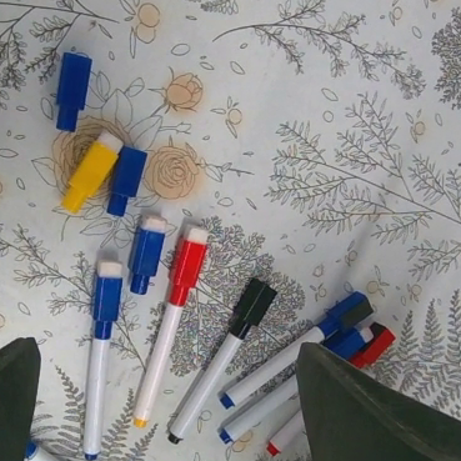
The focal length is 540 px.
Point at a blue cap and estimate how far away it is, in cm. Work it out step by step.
Location: (134, 158)
Edge pixels: (115, 215), (135, 148)
Size in pixels = √((135 - 115)² + (215 - 148)²) = 70 px
Real size ≈ 3.3 cm
Distance from the camera = focal length × real size / size in pixels = 540 × 3.3 / 70 = 25.5 cm
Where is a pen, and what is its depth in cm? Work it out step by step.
Location: (189, 260)
Edge pixels: (141, 426), (198, 227)
Size in pixels = √((198 - 141)² + (426 - 227)²) = 207 px
Real size ≈ 11.3 cm
Distance from the camera = focal length × real size / size in pixels = 540 × 11.3 / 207 = 29.5 cm
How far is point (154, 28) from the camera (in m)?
0.25
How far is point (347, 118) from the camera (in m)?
0.30
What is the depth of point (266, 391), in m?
0.33
